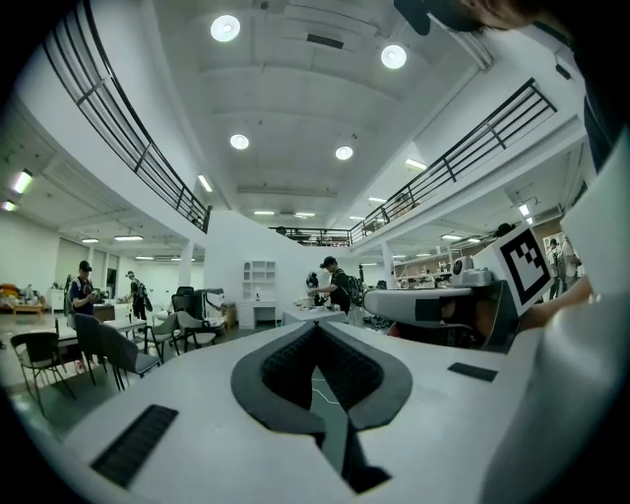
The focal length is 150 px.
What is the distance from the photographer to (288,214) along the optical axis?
10476 mm

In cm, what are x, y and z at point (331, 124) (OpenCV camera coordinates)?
(66.4, -446.1, 455.3)

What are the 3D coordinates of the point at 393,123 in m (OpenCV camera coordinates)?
(2.750, -4.222, 3.894)

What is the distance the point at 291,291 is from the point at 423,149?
6.474 metres

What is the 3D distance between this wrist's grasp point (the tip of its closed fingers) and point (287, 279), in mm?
5261

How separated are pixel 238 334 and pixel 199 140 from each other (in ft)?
19.994

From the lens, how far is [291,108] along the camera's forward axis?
3.935 m

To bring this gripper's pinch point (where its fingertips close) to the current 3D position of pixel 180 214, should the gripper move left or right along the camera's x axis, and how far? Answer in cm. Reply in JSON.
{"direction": "left", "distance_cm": 367.7}

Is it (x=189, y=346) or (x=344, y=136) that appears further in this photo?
(x=344, y=136)

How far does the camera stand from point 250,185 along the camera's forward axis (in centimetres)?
789.5

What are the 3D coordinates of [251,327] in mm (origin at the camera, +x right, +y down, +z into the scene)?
(-1887, 2489, 4064)

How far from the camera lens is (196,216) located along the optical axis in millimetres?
4606

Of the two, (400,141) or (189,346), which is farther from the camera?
(400,141)

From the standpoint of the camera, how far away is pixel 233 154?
558.4 cm

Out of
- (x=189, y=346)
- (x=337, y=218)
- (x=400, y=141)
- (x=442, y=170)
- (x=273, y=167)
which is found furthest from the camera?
(x=337, y=218)

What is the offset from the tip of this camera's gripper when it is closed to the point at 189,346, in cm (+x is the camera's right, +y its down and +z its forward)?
(-259.9, 204.4, 213.3)

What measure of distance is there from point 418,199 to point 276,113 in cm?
558.6

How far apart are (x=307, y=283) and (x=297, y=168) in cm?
542.5

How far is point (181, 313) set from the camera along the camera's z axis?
1.863 m

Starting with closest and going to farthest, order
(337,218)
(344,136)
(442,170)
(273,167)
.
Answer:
(442,170) < (344,136) < (273,167) < (337,218)

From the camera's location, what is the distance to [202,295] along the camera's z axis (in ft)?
10.383

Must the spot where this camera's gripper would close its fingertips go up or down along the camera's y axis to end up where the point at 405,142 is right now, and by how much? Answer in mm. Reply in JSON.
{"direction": "up", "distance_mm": 3479}

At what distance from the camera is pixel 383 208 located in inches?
234.63

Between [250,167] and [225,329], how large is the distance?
274.44 inches

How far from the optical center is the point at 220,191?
19.905ft

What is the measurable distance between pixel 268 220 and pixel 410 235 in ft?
29.727

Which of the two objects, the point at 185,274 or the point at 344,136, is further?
the point at 344,136
